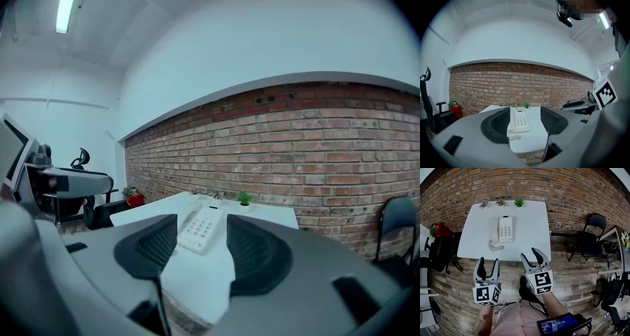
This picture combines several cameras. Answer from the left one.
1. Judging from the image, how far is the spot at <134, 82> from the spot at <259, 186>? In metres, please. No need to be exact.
I get 2.08m.
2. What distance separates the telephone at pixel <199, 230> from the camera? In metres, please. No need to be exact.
It's 0.35m away.
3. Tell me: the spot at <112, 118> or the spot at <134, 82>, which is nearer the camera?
The spot at <134, 82> is nearer.
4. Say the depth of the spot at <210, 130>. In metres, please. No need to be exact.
I'd say 0.75m.
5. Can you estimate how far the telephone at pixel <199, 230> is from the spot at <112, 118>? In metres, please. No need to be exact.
Approximately 2.51m.
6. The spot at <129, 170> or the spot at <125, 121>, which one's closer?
It's the spot at <125, 121>.
